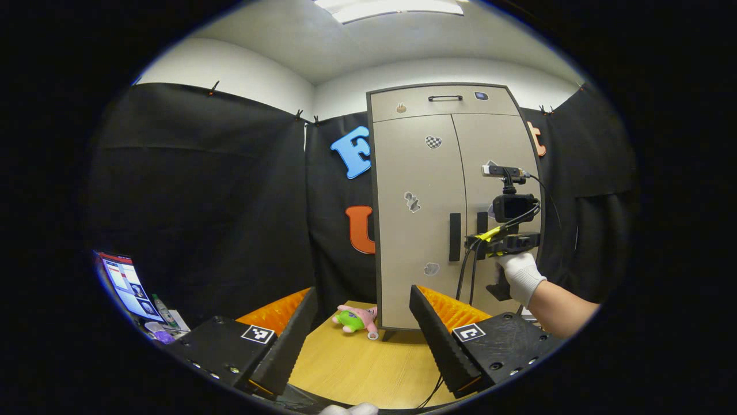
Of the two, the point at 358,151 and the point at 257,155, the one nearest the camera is the point at 257,155.
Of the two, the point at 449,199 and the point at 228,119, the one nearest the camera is the point at 449,199.
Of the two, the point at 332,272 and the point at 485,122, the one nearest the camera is the point at 485,122.
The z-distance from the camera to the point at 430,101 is 46.2 centimetres.
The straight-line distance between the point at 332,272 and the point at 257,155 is 86.5 centimetres.
